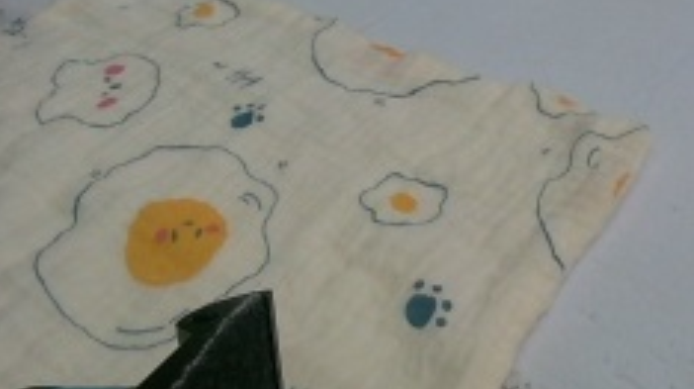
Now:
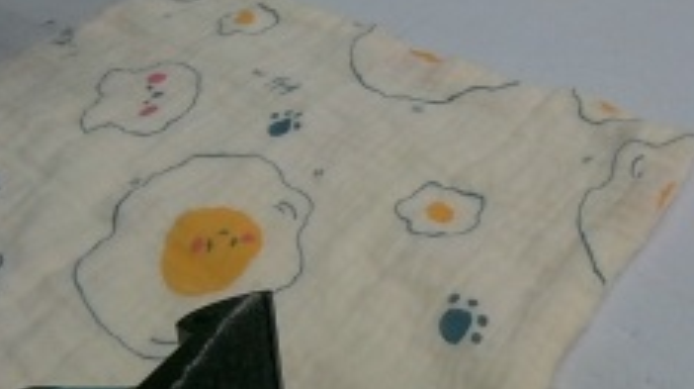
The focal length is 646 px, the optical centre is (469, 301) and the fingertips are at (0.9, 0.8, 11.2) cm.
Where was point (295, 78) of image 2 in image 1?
[257, 71]
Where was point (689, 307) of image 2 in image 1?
[643, 291]
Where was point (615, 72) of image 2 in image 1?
[571, 68]
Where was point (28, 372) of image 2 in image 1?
out of view
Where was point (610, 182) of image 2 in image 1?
[567, 173]
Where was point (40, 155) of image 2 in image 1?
out of view
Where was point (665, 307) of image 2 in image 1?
[621, 291]
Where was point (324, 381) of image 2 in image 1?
[294, 366]
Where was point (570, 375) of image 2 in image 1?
[532, 356]
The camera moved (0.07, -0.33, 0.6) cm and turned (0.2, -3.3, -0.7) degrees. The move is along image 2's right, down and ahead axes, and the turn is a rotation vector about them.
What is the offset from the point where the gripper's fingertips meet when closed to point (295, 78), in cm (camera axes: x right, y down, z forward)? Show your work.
In image 1: (257, 71)
Lens distortion: small
With the camera's turn undone = (257, 71) rotated by (-0.2, 3.3, 0.7) degrees = (300, 75)
Shift in x = 300 − 295 = 5 px, too small to triangulate
Estimated depth ≈ 27.4 cm
Right of the camera = (x − centre x) × depth / focal length = (295 − 469) × 27.4 / 646 = -7.4 cm
Down from the camera = (y − centre y) × depth / focal length = (78 − 301) × 27.4 / 646 = -9.5 cm
Offset = (right, down, depth) − fingertips = (-7.4, -9.5, 27.4) − (0.9, 0.8, 11.2) = (-8.3, -10.3, 16.2) cm
Between the fingers? no
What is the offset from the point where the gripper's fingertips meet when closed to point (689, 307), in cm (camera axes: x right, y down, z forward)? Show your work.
In image 1: (643, 291)
Lens distortion: small, but the point shifts too little to triangulate reliably
Estimated depth ≈ 18.3 cm
Right of the camera = (x − centre x) × depth / focal length = (689 − 469) × 18.3 / 646 = 6.2 cm
Down from the camera = (y − centre y) × depth / focal length = (307 − 301) × 18.3 / 646 = 0.2 cm
Offset = (right, down, depth) − fingertips = (6.2, 0.2, 18.3) − (0.9, 0.8, 11.2) = (5.3, -0.6, 7.1) cm
Between the fingers? no
